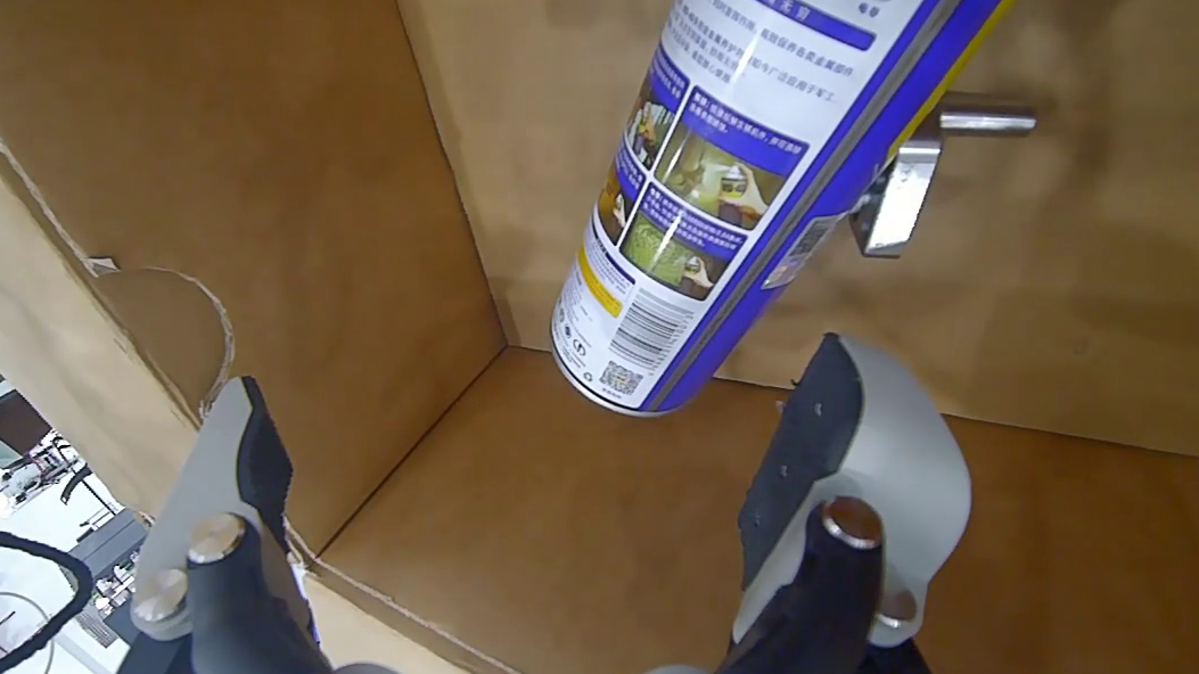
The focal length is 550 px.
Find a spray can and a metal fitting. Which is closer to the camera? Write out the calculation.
Spray can: at (799, 107), depth ≈ 10.9 cm
Metal fitting: at (896, 190), depth ≈ 14.5 cm
Depths: 10.9 < 14.5
Closer to the camera: spray can
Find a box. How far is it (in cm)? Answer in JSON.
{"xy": [173, 113], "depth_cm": 15.4}
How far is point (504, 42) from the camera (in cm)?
19.9
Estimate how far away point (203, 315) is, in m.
0.172
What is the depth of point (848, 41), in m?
0.098
